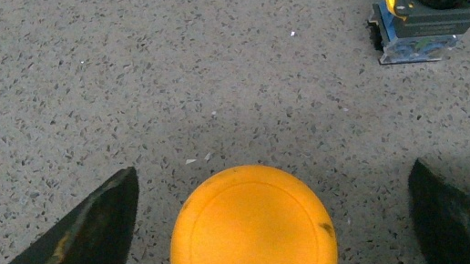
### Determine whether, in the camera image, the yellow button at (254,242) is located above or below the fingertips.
below

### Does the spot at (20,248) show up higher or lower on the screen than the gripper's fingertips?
lower

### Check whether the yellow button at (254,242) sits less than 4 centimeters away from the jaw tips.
yes

